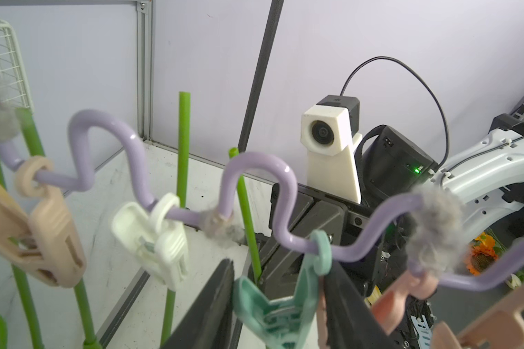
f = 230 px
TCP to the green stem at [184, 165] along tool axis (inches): 1.2
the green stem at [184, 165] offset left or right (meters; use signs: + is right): -0.046
